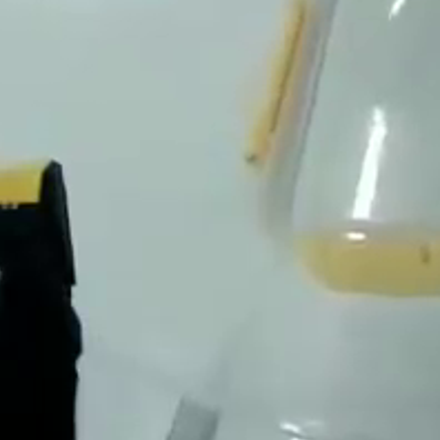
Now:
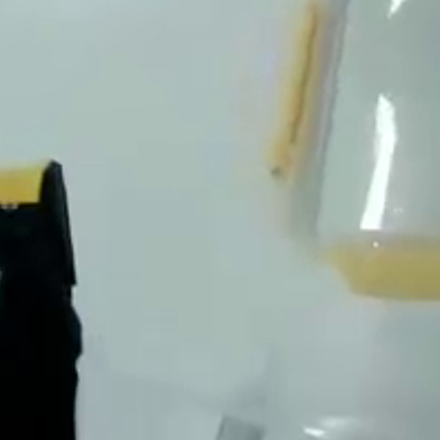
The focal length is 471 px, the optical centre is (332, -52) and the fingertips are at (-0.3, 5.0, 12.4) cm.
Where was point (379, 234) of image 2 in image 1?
[367, 224]
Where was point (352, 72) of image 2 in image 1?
[336, 66]
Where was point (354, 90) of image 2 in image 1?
[337, 83]
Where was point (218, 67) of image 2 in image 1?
[206, 58]
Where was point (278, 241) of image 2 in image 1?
[252, 231]
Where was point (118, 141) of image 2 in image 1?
[106, 129]
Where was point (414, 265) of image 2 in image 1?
[383, 260]
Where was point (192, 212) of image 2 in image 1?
[169, 198]
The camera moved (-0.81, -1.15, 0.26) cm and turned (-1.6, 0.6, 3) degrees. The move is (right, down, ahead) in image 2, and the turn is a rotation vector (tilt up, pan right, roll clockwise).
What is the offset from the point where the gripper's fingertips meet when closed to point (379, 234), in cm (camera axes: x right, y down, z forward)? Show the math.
Match in image 1: (367, 224)
Lens distortion: too large to triangulate
Depth by eye ~ 18.2 cm
Right of the camera ~ 2.1 cm
Down from the camera ~ 12.8 cm
From the fingertips = (right, down, depth) - fingertips = (2.1, 12.8, 18.2) - (-0.3, 5.0, 12.4) = (2.4, 7.8, 5.8) cm
Would the fingertips close on that exact spot? no
